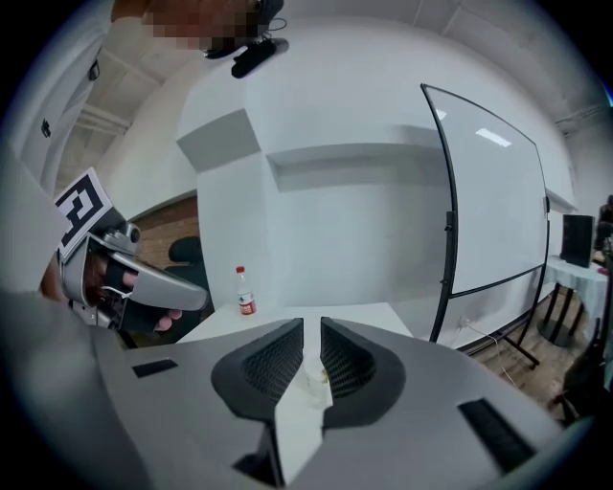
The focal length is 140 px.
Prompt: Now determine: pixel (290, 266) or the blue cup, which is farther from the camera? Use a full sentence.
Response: I can't tell, because I don't see any blue cup.

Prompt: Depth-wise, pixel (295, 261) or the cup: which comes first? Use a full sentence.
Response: In the depth comparison of pixel (295, 261) and the cup, the closer one is the cup.

